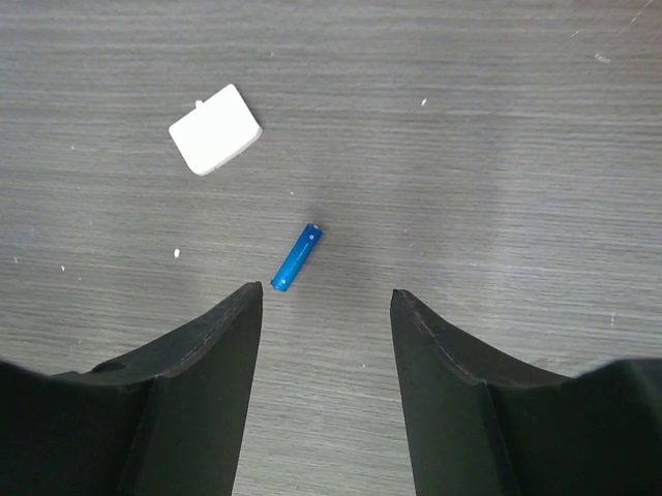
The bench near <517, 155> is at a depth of 8.8 inches.
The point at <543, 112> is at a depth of 8.7 inches.
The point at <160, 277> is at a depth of 10.0 inches.
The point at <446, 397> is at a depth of 3.2 inches.
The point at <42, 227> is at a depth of 10.3 inches.
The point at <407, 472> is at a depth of 9.6 inches.
